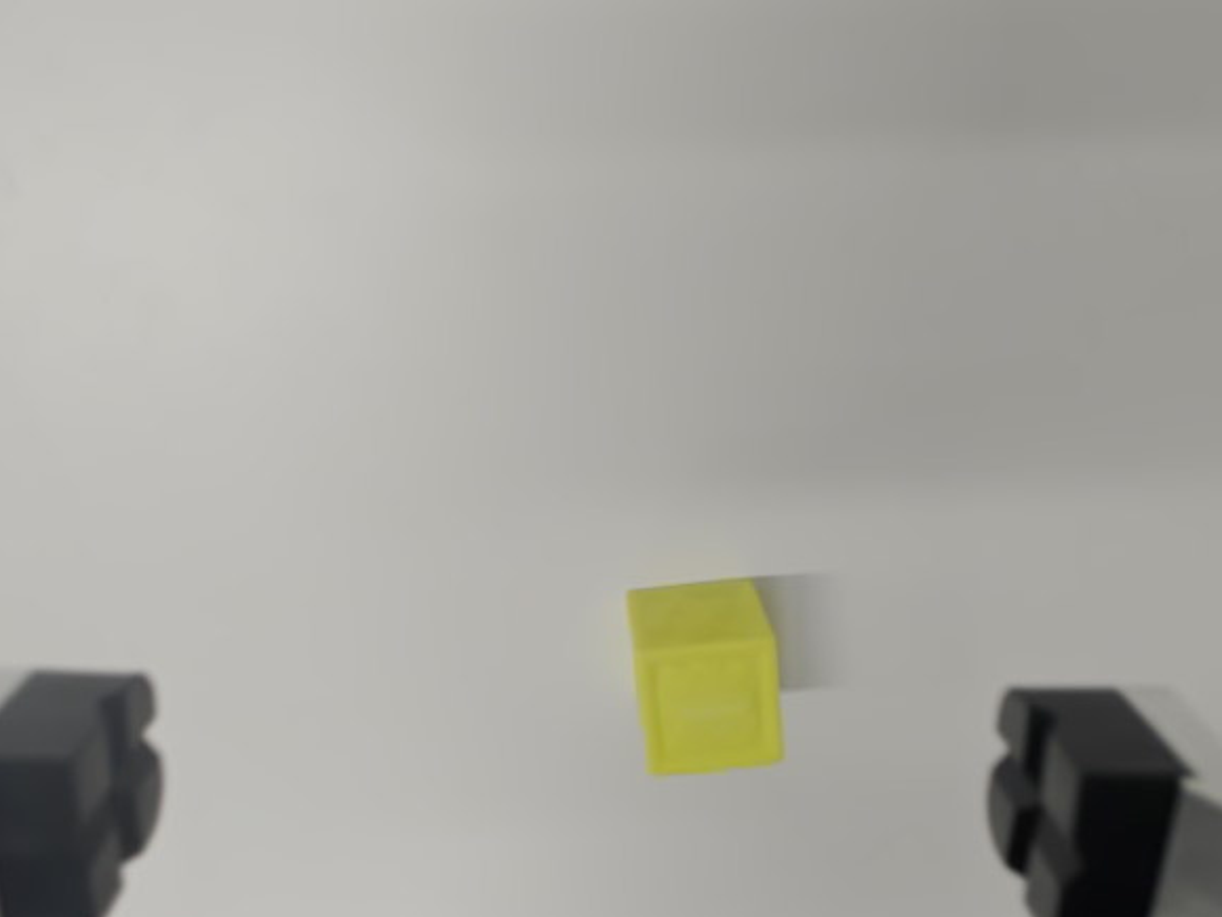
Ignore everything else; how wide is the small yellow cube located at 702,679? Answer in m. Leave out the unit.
0.056
